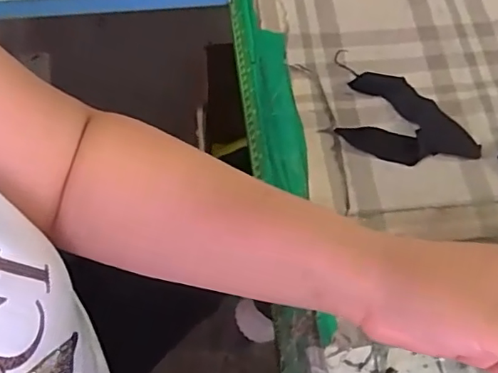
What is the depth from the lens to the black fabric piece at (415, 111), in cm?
50.1
